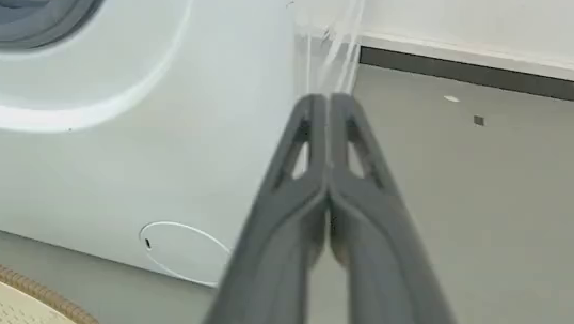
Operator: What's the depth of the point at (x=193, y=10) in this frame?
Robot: 361 millimeters
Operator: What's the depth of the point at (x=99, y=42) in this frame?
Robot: 439 millimeters
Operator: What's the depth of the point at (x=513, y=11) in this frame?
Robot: 815 millimeters
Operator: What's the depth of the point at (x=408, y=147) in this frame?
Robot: 834 millimeters
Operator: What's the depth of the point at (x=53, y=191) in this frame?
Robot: 587 millimeters
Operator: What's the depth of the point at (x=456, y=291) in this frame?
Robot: 670 millimeters
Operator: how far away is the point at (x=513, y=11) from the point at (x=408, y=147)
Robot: 284 millimeters
